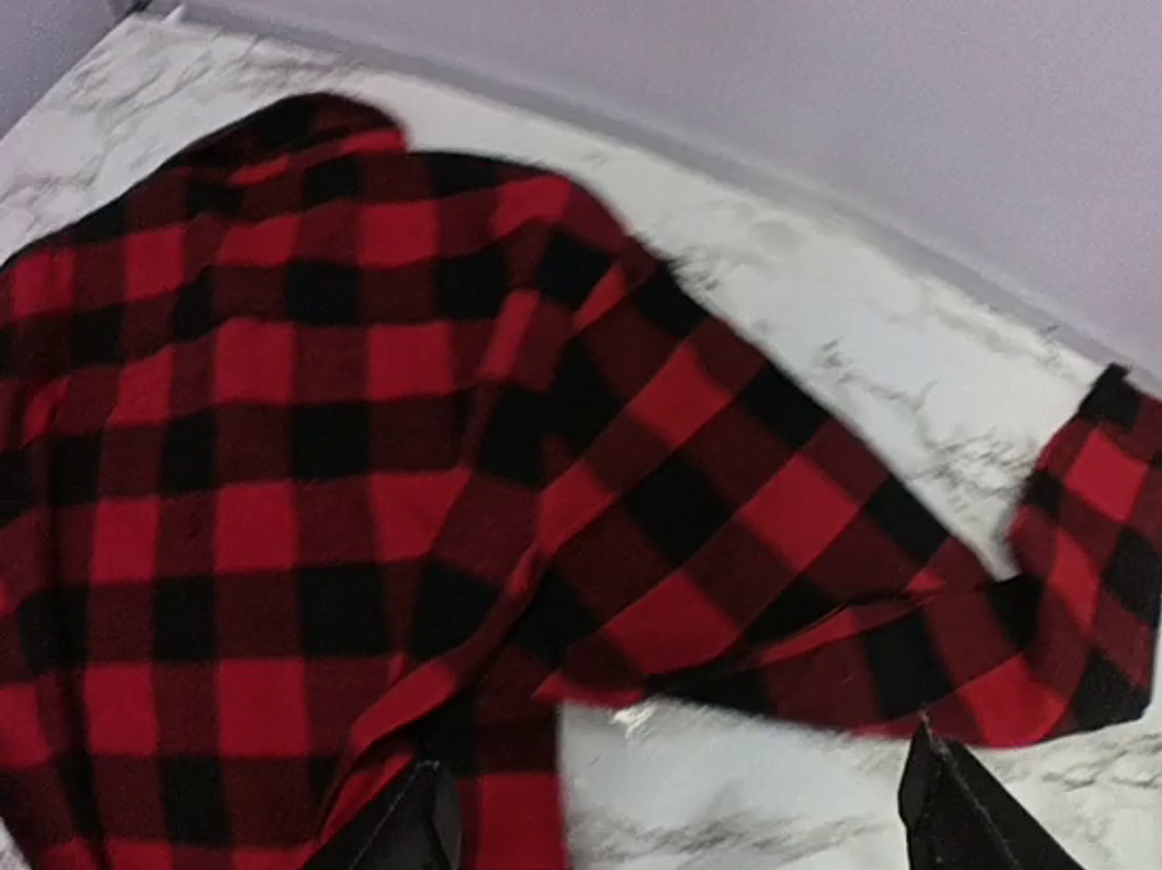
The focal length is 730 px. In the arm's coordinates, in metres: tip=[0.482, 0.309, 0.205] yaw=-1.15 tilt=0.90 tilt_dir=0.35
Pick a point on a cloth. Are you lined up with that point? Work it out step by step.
Cloth: at (383, 448)
Where the gripper would land, going straight down: (621, 772)
Offset right in the picture ≈ -0.106 m
Offset up in the picture ≈ 0.133 m
Picture right, in the arm's axes = (cos(yaw), sin(yaw)) = (cos(-1.15), sin(-1.15)) = (0.408, -0.913)
Picture up, in the arm's axes = (-sin(yaw), cos(yaw)) = (0.913, 0.408)
Move = offset right × picture right + offset up × picture up = -0.106 × (0.408, -0.913) + 0.133 × (0.913, 0.408) = (0.078, 0.151) m
New position = tip + move = (0.482, 0.309) + (0.078, 0.151) = (0.560, 0.460) m
Distance to move = √(0.078² + 0.151²) = 0.170 m
Lined up (within 0.02 m)? 0.170 ≥ 0.02, so no
